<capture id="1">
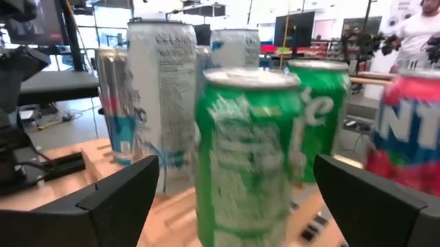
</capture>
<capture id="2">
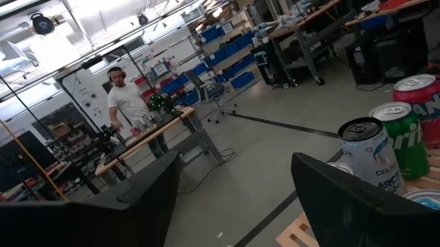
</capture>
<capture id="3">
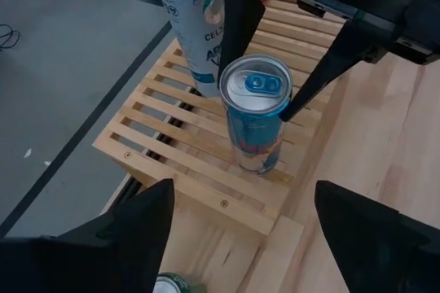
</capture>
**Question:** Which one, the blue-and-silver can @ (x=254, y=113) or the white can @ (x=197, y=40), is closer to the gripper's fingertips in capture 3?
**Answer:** blue-and-silver can

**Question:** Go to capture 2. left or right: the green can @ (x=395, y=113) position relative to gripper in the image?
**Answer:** right

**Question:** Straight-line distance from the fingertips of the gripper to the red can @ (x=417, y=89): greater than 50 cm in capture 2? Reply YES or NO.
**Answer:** NO

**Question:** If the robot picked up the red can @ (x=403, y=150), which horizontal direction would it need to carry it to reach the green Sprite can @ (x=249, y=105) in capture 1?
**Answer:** left

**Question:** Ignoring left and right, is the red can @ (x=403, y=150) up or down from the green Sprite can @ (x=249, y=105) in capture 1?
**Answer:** down

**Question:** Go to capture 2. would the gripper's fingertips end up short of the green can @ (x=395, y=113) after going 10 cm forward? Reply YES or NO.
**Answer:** YES

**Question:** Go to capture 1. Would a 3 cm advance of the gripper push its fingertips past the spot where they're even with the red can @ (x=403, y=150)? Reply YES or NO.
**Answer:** NO

